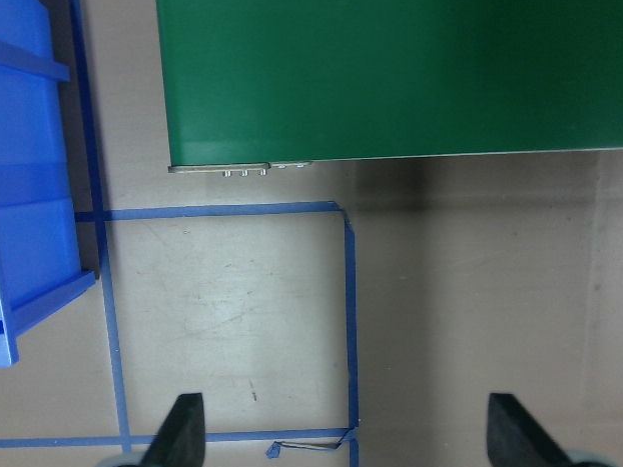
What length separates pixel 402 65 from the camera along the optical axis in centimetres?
35.8

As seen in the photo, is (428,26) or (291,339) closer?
(428,26)

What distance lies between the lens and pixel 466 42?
35.6 centimetres

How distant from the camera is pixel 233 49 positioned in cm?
35.7

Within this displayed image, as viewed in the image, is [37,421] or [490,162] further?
[37,421]

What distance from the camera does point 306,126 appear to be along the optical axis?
365 millimetres

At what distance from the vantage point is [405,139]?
0.37m

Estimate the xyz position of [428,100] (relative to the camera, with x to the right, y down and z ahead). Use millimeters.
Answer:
(91, -104, 362)

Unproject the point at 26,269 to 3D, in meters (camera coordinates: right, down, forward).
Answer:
(-0.222, 0.028, 0.362)

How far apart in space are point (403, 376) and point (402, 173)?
0.680 ft

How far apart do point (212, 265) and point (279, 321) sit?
8.7cm

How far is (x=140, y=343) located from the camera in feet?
1.54

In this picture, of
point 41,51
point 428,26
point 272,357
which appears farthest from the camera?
point 272,357

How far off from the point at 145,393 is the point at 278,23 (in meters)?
0.38

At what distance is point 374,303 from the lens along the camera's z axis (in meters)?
0.46

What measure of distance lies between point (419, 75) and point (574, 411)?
0.39m

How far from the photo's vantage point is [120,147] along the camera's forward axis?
435mm

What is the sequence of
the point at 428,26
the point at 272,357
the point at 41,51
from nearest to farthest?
1. the point at 428,26
2. the point at 41,51
3. the point at 272,357

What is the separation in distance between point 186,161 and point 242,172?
0.04 m

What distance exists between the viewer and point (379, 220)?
44.8cm

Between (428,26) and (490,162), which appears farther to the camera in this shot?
(490,162)

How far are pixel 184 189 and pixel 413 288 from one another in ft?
0.79

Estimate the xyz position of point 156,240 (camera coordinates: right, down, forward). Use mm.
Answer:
(-150, 7, 451)
